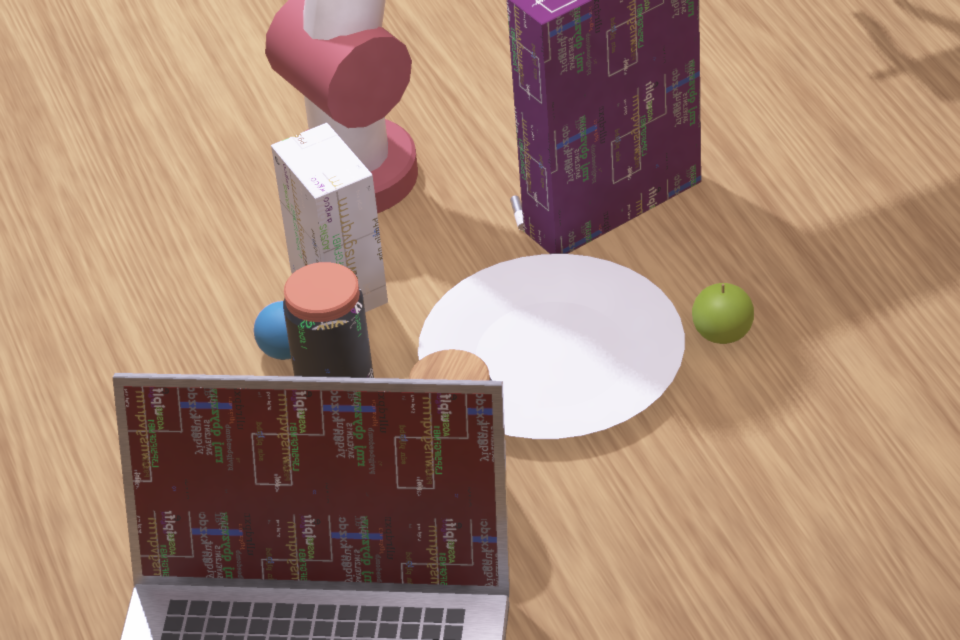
**The battery @ 517,211 is further than the surface at 388,617 by how much? (in metres) Number only.**
0.39

**camera to the plate @ 563,340 distance pls
(in metres) Number only.**
2.51

**Give me the range from the camera to the jar @ 327,323. (in metres) Number only.**
2.36

**What depth does the camera see the box @ 330,209 at? (in metres) Number only.**
2.46

